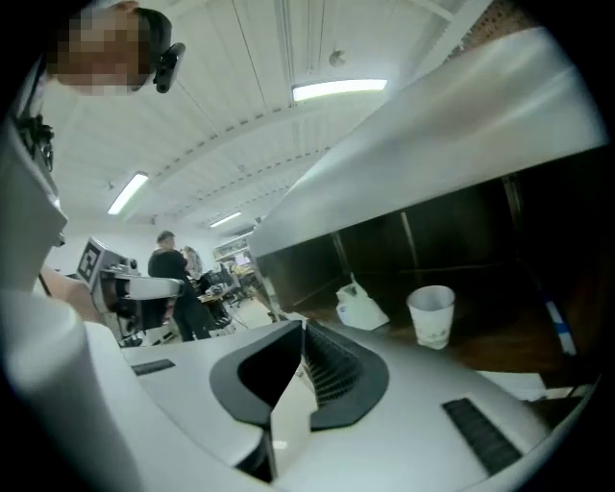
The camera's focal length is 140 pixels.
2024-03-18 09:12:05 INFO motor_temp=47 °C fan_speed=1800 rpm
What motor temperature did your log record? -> 47 °C
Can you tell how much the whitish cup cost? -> No, I can't tell the cup's price from a photo.
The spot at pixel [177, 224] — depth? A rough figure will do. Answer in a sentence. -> It's about 311 cm away.
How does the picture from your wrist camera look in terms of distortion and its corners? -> Strong fisheye distortion with dark corners.
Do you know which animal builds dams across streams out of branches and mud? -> Yes, beavers build dams out of branches and mud.
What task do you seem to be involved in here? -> I seem to be reaching toward some items on a dark surface, perhaps to pick one up, though nothing is clearly in my grip.
